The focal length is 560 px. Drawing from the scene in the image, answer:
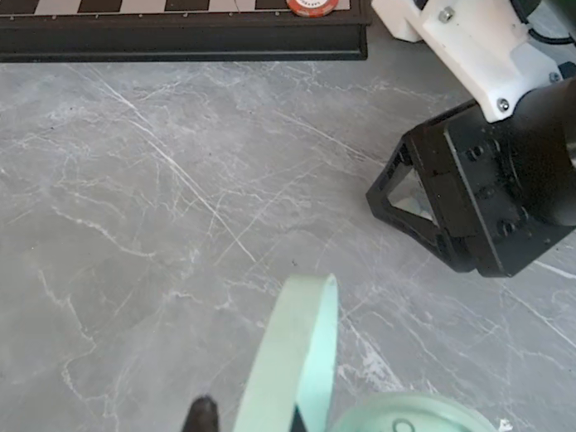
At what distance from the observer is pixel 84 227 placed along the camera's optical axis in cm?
37.7

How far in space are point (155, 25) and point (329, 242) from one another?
20.0 centimetres

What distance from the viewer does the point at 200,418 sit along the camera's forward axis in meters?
0.09

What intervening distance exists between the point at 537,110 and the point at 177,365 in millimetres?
232

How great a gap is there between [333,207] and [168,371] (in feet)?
0.46

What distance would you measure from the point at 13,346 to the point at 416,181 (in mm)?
257

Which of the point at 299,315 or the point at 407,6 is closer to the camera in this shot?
the point at 299,315

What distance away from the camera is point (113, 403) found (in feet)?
1.09

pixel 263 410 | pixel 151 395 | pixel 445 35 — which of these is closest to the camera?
pixel 263 410

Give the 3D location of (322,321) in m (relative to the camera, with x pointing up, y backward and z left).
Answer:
(-0.018, -0.113, -0.006)

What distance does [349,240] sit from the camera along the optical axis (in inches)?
14.50

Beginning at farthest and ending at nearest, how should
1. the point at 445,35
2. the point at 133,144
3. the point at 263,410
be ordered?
the point at 133,144, the point at 445,35, the point at 263,410

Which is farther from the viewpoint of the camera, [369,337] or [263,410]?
[369,337]

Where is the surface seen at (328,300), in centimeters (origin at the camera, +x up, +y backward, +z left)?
(-1.5, -11.8, -0.8)

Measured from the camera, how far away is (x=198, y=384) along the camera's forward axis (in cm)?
33.5

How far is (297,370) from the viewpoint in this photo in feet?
0.32

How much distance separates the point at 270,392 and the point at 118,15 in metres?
0.38

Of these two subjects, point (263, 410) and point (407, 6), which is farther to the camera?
point (407, 6)

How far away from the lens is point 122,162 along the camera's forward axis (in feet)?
1.30

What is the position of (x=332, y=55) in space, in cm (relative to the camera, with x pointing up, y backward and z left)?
(11.9, -42.6, -3.4)

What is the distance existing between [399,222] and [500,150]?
0.08 meters

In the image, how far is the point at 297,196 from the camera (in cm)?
38.2

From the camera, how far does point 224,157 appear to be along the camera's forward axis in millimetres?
396
